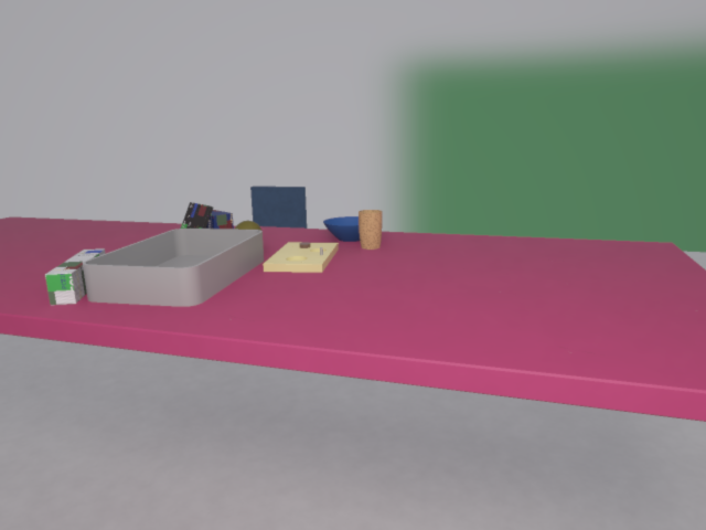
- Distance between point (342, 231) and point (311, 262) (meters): 0.203
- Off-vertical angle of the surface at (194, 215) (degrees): 27
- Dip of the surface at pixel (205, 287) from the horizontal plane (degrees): 90
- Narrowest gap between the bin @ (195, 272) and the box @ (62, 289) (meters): 0.009
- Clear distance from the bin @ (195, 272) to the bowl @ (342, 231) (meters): 0.170
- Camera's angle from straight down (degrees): 76
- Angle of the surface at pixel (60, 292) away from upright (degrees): 0
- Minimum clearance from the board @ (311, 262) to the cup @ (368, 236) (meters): 0.045
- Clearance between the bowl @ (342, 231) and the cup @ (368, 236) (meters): 0.009
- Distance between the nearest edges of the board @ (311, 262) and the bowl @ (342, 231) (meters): 0.048
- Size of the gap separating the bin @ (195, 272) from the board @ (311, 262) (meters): 0.020
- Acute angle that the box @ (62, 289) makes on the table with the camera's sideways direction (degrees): 82
